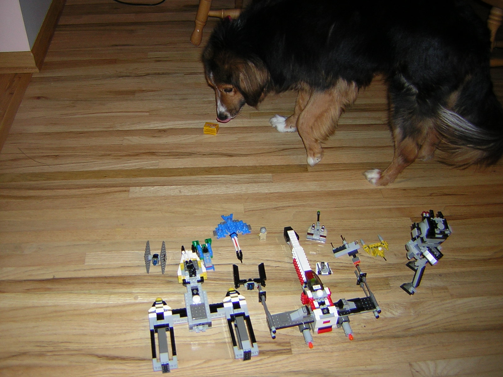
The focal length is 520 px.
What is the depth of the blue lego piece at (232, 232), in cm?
130.4
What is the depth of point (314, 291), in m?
1.161
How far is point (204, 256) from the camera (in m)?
1.244
